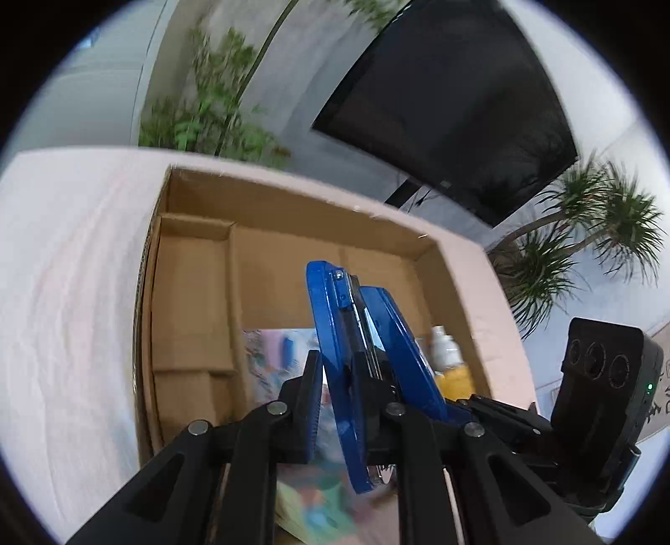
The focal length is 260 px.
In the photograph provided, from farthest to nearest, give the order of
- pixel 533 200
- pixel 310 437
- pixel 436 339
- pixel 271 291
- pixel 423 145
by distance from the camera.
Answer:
pixel 533 200 → pixel 423 145 → pixel 436 339 → pixel 271 291 → pixel 310 437

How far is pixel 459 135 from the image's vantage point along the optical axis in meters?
0.674

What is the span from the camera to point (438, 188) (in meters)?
0.876

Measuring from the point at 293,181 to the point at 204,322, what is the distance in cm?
33.9

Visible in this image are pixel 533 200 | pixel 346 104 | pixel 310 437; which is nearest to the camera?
pixel 310 437

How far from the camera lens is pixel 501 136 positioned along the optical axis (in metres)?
0.665

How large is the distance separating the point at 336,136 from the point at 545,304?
1350 millimetres

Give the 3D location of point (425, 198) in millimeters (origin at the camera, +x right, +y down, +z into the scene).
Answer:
(427, -404, 1111)

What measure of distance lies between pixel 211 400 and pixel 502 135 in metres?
1.058

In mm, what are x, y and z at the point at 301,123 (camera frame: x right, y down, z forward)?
(-128, -627, 856)

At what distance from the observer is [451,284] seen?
0.415 m

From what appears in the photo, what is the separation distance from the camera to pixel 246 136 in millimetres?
692

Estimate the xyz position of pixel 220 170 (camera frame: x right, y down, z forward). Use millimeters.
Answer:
(-183, -183, 355)

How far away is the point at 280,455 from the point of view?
0.063 metres

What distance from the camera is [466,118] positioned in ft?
2.028

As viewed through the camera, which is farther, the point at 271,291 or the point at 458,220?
the point at 458,220

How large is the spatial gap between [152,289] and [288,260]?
0.187 meters

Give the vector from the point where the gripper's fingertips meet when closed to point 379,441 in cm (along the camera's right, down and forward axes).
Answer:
(1.4, 1.3, -6.3)

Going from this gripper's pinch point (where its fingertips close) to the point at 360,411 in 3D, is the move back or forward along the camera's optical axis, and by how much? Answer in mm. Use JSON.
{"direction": "back", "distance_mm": 48}

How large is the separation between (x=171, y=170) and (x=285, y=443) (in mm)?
275

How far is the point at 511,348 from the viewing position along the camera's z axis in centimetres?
61.9

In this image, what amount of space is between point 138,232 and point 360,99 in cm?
62.2

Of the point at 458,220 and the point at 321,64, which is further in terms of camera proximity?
the point at 458,220

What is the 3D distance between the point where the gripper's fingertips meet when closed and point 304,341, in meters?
0.121

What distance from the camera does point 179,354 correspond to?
0.550 feet

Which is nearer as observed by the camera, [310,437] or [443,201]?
[310,437]

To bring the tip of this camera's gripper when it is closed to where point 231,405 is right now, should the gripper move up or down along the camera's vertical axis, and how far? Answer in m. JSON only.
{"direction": "down", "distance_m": 0.066}
